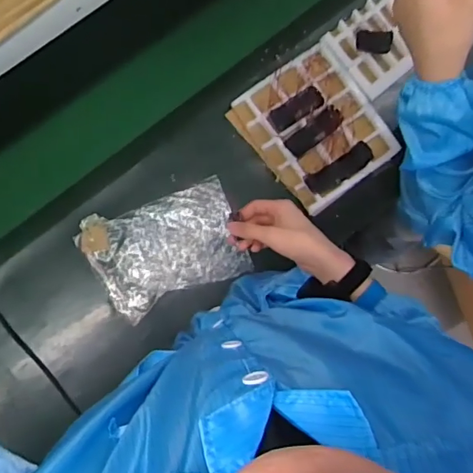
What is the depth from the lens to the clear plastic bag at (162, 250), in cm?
86.7
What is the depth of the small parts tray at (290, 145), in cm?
86.6
